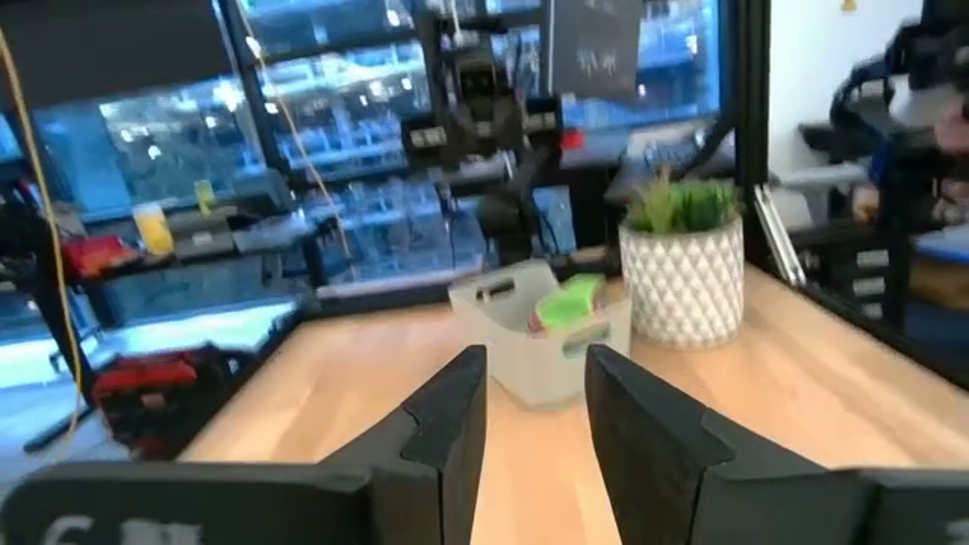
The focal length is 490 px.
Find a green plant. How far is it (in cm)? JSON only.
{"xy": [685, 206], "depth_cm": 52.0}
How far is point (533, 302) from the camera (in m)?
0.636
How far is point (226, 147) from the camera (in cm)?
336.4
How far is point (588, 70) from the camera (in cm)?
112.9
